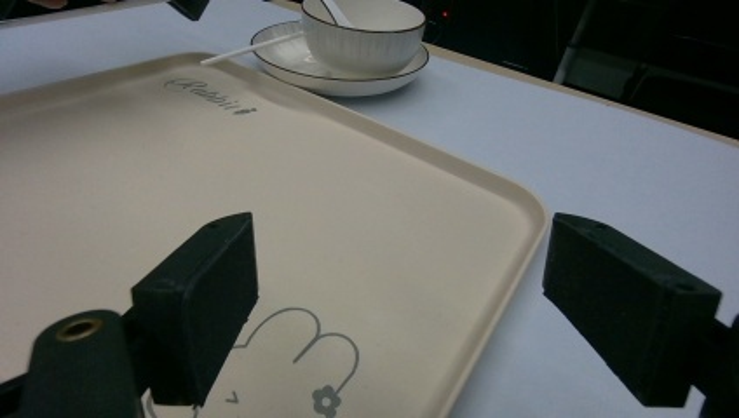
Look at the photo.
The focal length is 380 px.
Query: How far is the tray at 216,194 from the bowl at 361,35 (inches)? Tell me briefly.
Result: Around 7.1 in, point to point.
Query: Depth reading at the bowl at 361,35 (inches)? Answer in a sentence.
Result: The bowl at 361,35 sits about 12.6 in away.
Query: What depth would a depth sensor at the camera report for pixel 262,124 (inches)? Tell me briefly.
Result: 12.4 in, roughly.
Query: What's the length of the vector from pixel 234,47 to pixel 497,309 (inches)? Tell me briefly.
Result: Close to 16.7 in.
